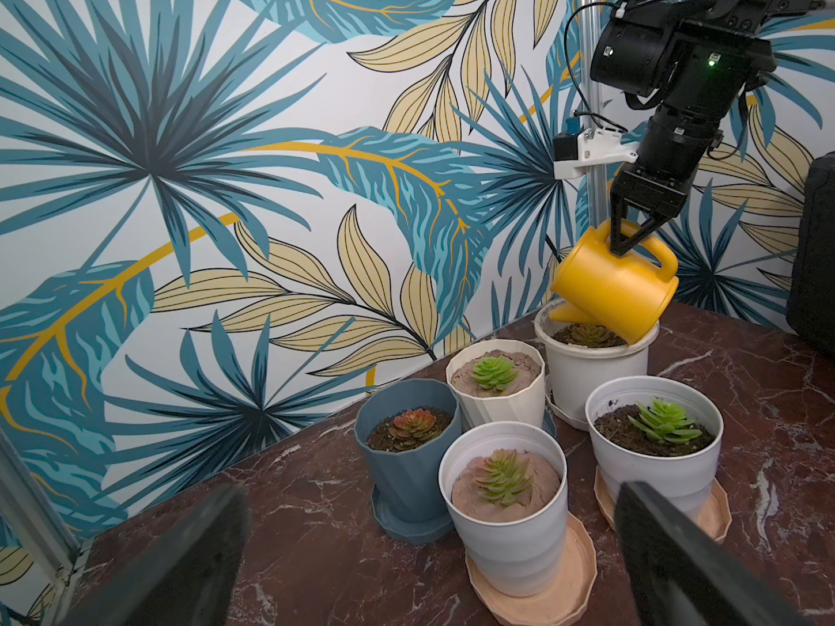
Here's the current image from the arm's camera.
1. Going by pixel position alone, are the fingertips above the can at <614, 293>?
No.
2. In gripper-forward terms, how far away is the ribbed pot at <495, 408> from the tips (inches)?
It's 11.9in.
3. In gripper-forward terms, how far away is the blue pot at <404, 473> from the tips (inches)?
It's 9.3in.
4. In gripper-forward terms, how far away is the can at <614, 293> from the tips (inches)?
It's 13.3in.
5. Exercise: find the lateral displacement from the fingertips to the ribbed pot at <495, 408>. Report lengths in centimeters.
It's 8.1cm right.
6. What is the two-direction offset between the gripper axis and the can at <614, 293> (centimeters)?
You'd move 21.8cm right and 13.4cm down.
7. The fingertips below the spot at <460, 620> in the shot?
No.
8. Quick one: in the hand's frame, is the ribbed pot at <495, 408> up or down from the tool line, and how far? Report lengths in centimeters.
Shift 26.8cm down.
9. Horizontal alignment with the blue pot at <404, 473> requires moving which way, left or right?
Confirmed: left.
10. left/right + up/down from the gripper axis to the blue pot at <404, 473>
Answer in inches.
Shift 1.1in left and 11.6in down.
